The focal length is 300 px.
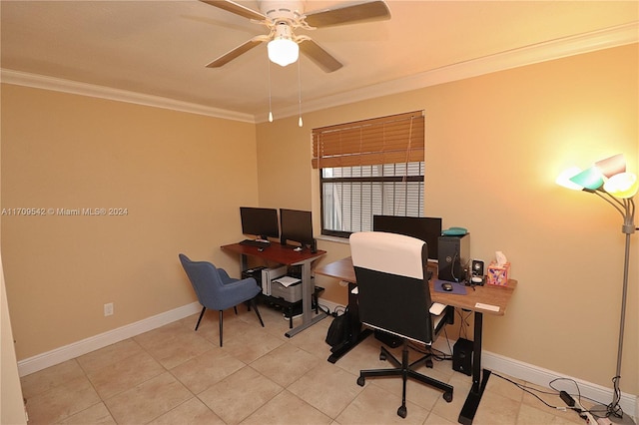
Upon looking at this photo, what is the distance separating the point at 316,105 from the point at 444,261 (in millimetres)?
2138

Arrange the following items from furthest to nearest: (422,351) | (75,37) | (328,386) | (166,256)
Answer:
(166,256)
(422,351)
(328,386)
(75,37)

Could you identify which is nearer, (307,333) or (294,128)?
(307,333)

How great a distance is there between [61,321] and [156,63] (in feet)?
7.82

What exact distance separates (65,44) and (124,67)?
41 cm

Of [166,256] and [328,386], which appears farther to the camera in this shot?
[166,256]

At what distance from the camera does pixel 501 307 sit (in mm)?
1864

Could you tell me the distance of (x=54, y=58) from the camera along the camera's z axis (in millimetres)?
2123

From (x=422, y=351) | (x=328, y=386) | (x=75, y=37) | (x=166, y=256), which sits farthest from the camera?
(x=166, y=256)

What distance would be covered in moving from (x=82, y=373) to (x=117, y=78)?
97.6 inches

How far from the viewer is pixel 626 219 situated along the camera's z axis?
178 cm

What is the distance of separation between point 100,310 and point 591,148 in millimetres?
4216

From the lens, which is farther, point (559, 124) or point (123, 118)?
point (123, 118)

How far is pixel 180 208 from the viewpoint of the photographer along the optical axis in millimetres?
3414

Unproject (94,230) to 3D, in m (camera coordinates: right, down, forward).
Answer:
(-2.11, 0.17, 2.82)

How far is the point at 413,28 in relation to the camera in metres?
1.78

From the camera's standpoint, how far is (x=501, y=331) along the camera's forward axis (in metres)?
2.42

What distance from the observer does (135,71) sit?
239 cm

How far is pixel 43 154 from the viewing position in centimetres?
252

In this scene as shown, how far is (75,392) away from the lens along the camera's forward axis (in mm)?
2266

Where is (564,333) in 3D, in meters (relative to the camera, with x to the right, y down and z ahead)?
(1.76, 0.87, 2.16)

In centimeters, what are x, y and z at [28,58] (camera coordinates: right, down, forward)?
(-204, -108, 211)

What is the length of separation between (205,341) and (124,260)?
1144mm
